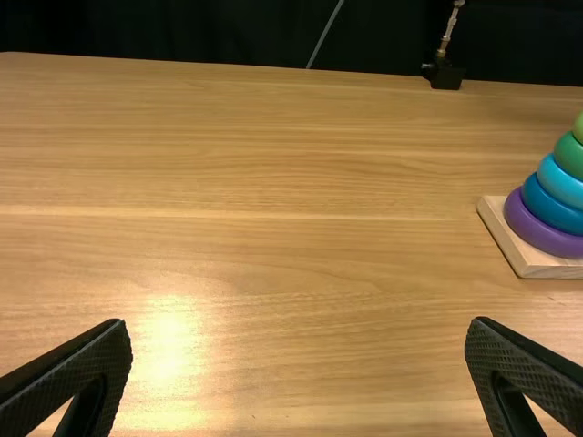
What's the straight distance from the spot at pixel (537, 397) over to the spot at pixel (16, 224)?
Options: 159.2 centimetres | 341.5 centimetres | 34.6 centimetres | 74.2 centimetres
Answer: 34.6 centimetres
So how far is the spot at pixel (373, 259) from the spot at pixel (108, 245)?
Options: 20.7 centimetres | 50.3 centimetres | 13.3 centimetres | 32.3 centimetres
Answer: 20.7 centimetres
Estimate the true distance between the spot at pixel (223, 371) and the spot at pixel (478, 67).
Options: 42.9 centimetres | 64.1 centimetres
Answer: 64.1 centimetres
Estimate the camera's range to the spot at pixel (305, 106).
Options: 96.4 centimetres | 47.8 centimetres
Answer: 47.8 centimetres
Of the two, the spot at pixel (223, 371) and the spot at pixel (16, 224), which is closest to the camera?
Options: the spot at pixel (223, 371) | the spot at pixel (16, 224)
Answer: the spot at pixel (223, 371)
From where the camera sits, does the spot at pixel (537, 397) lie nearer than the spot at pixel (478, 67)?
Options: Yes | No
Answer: Yes
